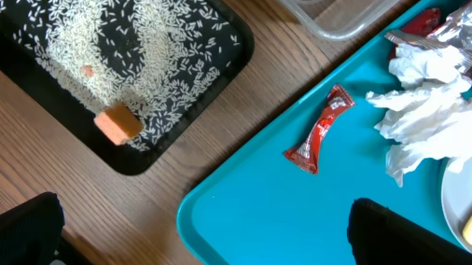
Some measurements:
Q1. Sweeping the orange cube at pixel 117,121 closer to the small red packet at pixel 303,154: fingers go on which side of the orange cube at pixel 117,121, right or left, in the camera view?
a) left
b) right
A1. a) left

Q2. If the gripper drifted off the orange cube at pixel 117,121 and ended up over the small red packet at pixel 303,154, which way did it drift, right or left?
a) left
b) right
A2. b) right

